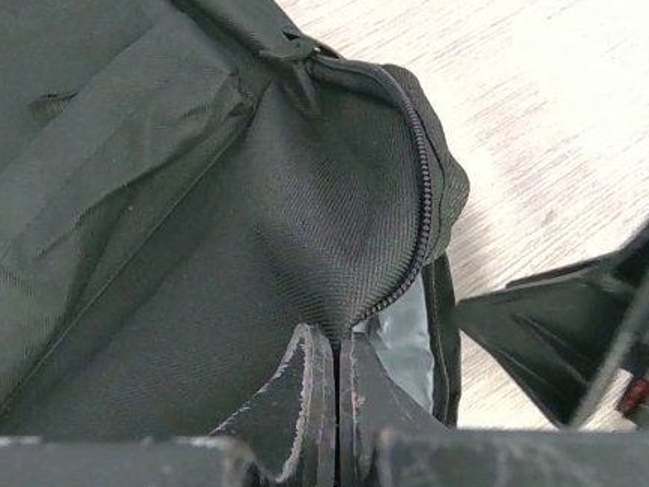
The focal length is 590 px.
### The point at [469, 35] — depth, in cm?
40.0

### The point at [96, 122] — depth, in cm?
25.3

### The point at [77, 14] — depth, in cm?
28.2

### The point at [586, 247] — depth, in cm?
39.8

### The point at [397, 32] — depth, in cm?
39.1

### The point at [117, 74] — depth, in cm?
26.0

